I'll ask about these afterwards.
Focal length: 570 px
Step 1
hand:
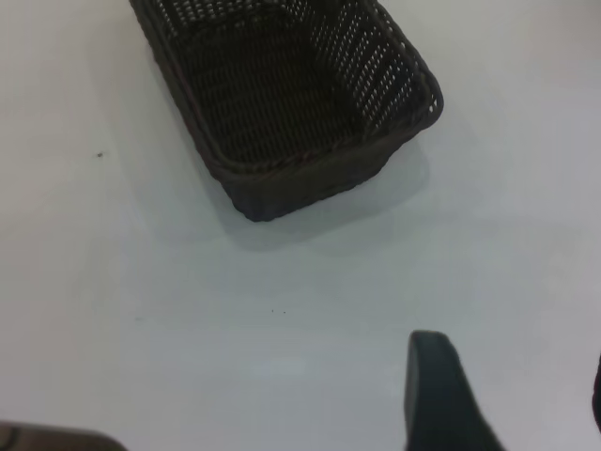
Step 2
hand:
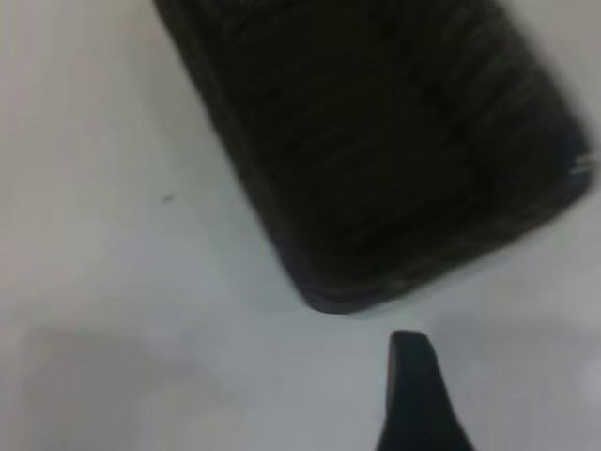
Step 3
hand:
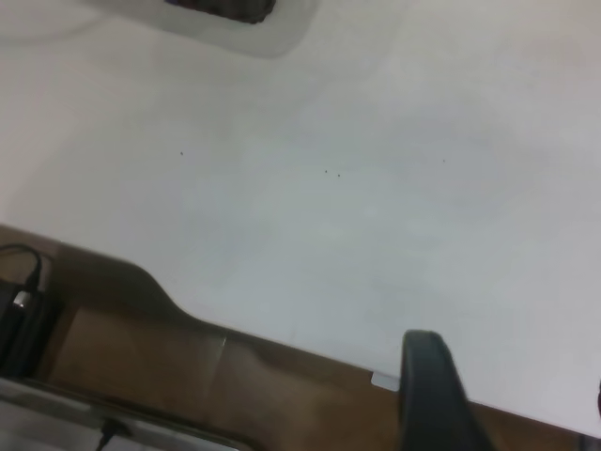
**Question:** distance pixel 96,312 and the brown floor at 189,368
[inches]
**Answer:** 8.1

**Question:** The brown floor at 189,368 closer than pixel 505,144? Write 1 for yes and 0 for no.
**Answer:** 0

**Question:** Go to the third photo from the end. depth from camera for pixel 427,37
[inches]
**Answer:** 24.8

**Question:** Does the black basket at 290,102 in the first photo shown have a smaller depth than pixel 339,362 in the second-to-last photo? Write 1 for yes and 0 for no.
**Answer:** 0

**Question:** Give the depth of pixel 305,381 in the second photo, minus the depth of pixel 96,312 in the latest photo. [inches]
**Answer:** -26.3

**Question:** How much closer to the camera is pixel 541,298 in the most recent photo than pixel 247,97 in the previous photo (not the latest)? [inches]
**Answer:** 2.5

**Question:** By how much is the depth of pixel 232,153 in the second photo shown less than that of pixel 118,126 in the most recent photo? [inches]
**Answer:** 2.8

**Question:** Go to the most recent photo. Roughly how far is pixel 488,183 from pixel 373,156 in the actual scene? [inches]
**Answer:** 3.4

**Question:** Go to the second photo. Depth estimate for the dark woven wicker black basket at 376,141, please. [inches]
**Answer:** 17.3

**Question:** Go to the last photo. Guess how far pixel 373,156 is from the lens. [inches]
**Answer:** 16.8

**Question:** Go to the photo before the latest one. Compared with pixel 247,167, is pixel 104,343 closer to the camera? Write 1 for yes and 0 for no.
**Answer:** 0

